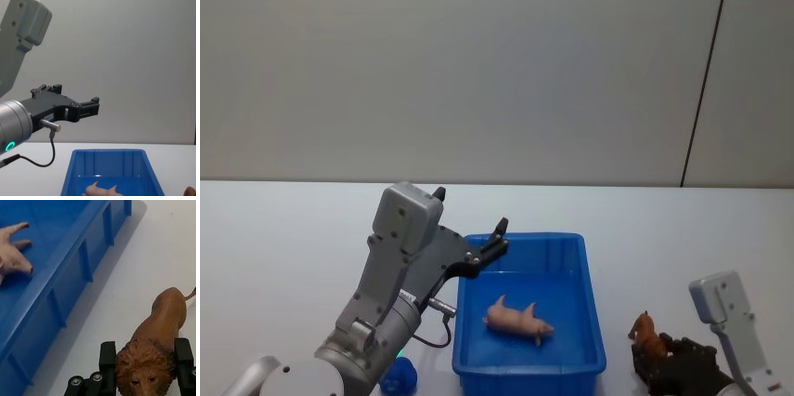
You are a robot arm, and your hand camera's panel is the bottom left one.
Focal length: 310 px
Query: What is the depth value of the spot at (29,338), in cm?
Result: About 19.2 cm
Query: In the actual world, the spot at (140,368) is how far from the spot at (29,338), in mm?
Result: About 72 mm
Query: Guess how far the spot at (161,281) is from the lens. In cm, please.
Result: About 25.9 cm
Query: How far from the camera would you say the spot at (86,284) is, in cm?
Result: About 26.1 cm
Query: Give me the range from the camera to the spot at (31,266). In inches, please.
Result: About 10.1 in
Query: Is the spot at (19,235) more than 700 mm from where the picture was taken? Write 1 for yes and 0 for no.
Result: 0
